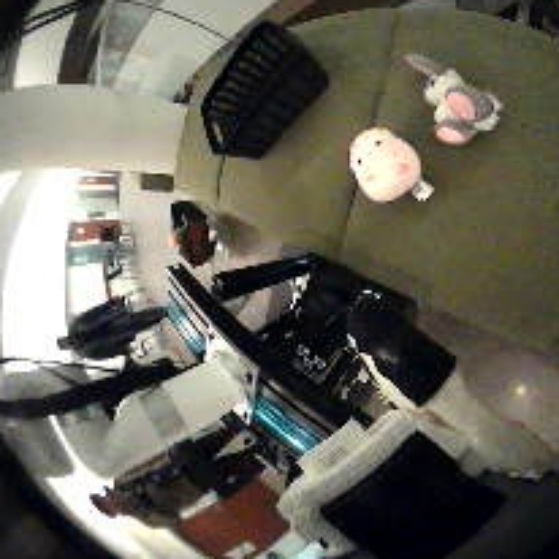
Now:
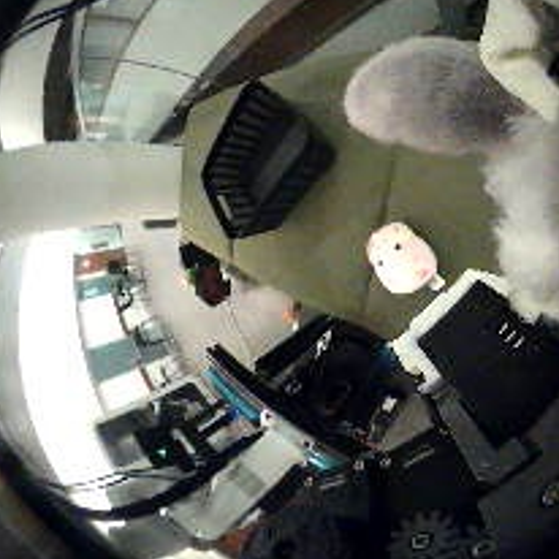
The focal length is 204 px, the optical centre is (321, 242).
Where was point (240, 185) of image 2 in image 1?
[235, 115]
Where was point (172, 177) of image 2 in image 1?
[176, 131]
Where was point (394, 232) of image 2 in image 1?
[376, 131]
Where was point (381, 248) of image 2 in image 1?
[361, 146]
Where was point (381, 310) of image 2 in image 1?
[361, 238]
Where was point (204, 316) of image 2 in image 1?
hidden
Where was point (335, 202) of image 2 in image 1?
[324, 124]
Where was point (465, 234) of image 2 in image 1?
[453, 149]
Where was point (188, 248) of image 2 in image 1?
[180, 204]
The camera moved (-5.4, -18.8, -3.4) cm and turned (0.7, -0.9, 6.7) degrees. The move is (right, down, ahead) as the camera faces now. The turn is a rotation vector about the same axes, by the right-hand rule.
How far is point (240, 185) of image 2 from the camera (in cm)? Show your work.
In image 1: (235, 115)
Lens distortion: too large to triangulate
Estimated depth ≈ 66.6 cm
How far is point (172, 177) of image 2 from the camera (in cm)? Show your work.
In image 1: (176, 131)
Lens distortion: too large to triangulate
Estimated depth ≈ 111.6 cm
